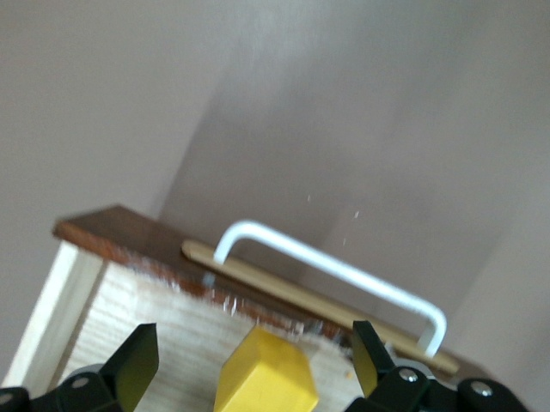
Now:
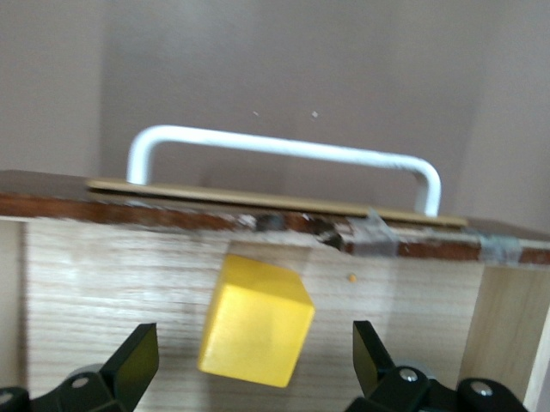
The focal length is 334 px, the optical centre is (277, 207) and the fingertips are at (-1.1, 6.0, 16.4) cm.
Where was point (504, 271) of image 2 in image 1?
out of view
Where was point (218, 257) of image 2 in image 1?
[250, 324]
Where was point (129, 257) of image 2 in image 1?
[181, 301]
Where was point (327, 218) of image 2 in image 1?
[354, 338]
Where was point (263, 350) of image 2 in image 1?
out of view
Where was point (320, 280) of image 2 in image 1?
[323, 368]
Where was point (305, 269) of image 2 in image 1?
[314, 356]
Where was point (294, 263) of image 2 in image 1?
[308, 347]
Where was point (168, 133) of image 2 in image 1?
[252, 231]
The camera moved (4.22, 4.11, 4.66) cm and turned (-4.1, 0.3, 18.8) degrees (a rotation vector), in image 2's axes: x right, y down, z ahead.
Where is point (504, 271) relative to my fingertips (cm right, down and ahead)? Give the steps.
Match in image 1: out of view, so can't triangulate
Depth by eye ≈ 21.9 cm
Right of the camera ≈ 15.1 cm
Down from the camera ≈ 4.3 cm
Offset = (right, down, depth) − fingertips = (15.1, 4.3, 21.9) − (-1.1, 6.0, 16.4) = (16.2, -1.7, 5.5) cm
Between the fingers? no
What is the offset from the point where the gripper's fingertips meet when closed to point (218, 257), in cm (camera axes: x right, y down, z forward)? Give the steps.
Match in image 1: (250, 324)
Lens distortion: small
With the camera's turn undone = (250, 324) rotated by (4.1, -0.3, -18.8) degrees = (283, 301)
Shift in x = 283 − 218 = 65 px
Pixels from centre = 283 − 277 = 6 px
Depth = (focal length × move right − pixels from centre × move ahead) / shift = (334 × 4.22 − 6 × 4.66) / 65 = (1409.48 − 27.96) / 65 = 1381.52 / 65 = 21.3 cm
Right of the camera = (x − centre x) × depth / focal length = (218 − 277) × 21.3 / 334 = -3.8 cm
Down from the camera = (y − centre y) × depth / focal length = (257 − 207) × 21.3 / 334 = 3.2 cm
Offset = (right, down, depth) − fingertips = (-3.8, 3.2, 21.3) − (-1.1, 6.0, 16.4) = (-2.7, -2.8, 4.9) cm
Between the fingers? no
